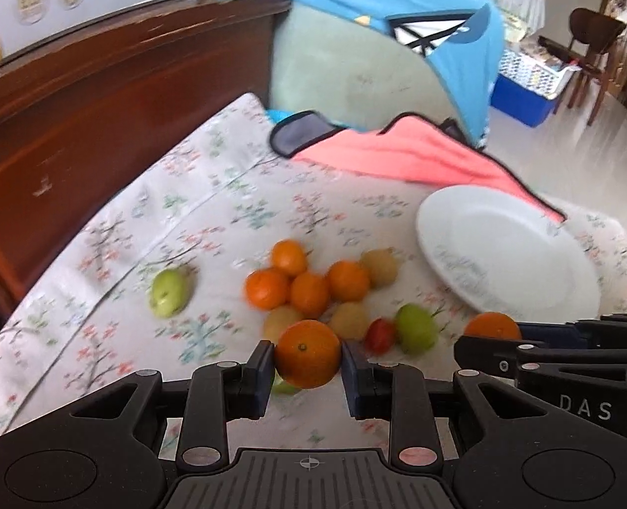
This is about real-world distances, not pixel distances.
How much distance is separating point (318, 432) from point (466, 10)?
0.472 metres

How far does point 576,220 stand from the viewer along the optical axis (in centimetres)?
40.3

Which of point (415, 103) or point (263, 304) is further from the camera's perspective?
point (415, 103)

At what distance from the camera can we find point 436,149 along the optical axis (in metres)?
0.404

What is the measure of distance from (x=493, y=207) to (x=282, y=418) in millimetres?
313

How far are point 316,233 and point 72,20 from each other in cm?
27.7

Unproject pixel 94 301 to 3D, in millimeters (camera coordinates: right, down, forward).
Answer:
(-163, 34, 239)

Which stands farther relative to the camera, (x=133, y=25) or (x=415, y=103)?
(x=415, y=103)

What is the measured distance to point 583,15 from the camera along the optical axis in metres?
1.767

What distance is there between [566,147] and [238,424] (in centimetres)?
194.6

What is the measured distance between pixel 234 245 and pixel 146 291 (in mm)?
82

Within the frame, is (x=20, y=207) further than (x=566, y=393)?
Yes

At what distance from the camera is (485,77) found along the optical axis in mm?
404

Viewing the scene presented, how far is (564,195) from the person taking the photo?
113.2 centimetres

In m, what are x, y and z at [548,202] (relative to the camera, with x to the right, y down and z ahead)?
(0.286, -0.065, 0.384)

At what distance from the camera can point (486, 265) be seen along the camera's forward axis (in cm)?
31.2

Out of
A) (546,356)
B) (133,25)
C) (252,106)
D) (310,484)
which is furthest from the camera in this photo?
(252,106)

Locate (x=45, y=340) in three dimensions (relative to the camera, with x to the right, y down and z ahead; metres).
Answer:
(-0.191, 0.061, 0.208)

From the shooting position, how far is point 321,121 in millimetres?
418

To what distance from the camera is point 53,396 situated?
0.621 feet

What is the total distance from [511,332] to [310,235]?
0.190 m

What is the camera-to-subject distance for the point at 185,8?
10.27 inches

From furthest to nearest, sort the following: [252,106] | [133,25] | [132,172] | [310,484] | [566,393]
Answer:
[252,106]
[132,172]
[133,25]
[566,393]
[310,484]
